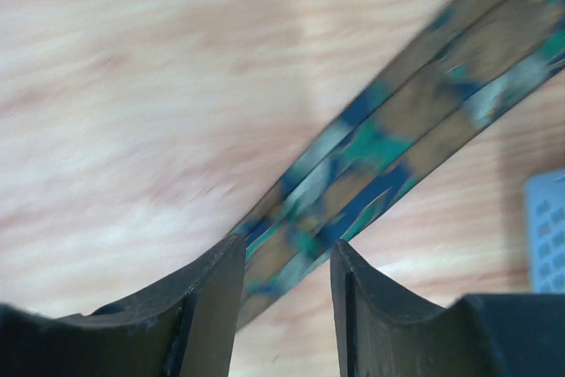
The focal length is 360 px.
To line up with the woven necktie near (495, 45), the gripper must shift right.
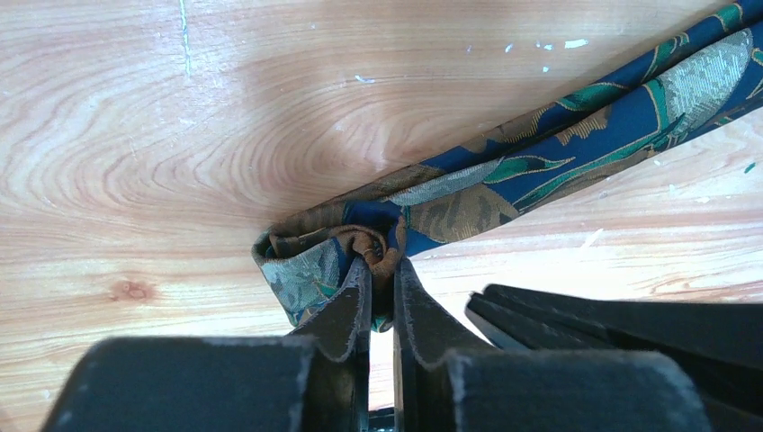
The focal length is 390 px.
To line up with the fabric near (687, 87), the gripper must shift right.
